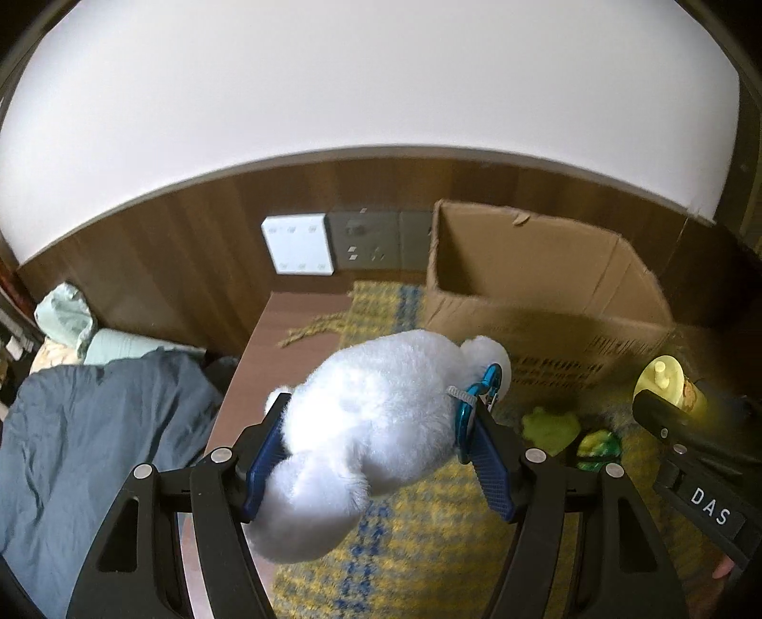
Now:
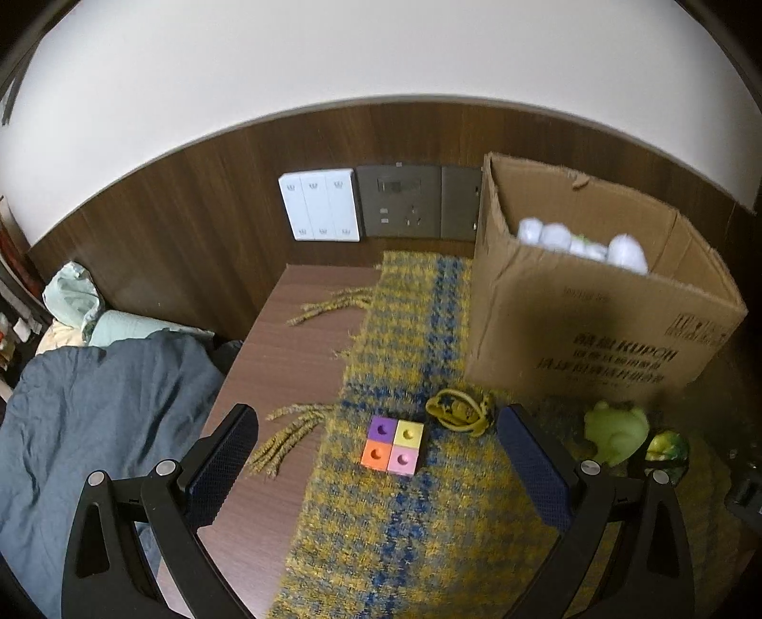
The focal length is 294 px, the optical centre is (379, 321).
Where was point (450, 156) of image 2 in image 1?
[407, 203]
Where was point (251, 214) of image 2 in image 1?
[238, 249]
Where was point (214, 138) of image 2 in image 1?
[203, 182]
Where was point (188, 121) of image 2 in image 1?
[178, 162]
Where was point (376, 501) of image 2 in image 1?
hidden
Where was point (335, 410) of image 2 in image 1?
hidden
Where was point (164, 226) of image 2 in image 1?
[157, 256]
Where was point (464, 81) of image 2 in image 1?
[421, 129]
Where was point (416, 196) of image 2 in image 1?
[380, 237]
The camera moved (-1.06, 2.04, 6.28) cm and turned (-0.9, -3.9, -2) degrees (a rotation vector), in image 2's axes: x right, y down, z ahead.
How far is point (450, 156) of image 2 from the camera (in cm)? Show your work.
In image 1: (407, 203)
Lens distortion: too large to triangulate
Depth ≈ 24.2 cm
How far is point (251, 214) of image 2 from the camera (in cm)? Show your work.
In image 1: (238, 249)
Lens distortion: too large to triangulate
Depth ≈ 34.3 cm
